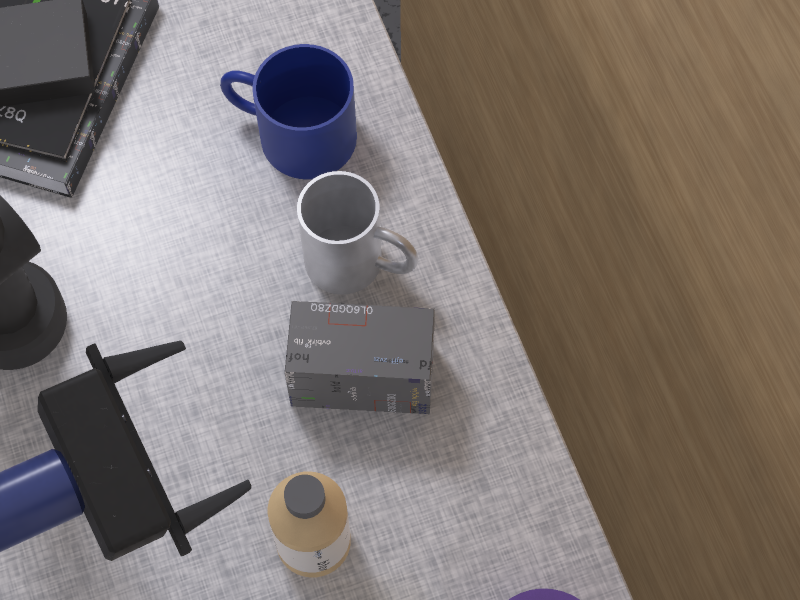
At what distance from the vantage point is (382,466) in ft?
4.469

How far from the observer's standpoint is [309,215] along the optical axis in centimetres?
139.9

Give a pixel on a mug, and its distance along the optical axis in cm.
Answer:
(301, 101), 150.2 cm

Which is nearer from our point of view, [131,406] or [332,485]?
[332,485]

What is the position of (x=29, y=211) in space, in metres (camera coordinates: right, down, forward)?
(-0.324, -0.077, 1.463)

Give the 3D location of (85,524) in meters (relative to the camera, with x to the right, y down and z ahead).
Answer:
(-0.253, 0.180, 1.344)

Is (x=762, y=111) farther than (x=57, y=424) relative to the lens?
Yes

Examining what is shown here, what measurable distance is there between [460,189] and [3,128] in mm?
822

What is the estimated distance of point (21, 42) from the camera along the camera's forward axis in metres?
1.458

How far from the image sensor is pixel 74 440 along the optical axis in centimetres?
93.3

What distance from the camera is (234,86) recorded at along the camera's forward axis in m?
1.514

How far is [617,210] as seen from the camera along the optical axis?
4.919ft

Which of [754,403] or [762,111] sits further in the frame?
[754,403]

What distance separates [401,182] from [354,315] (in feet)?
0.597

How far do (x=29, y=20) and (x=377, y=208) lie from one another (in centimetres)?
37.0

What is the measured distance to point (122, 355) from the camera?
3.171 ft

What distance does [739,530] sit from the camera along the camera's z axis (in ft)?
4.784

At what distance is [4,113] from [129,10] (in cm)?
15.2
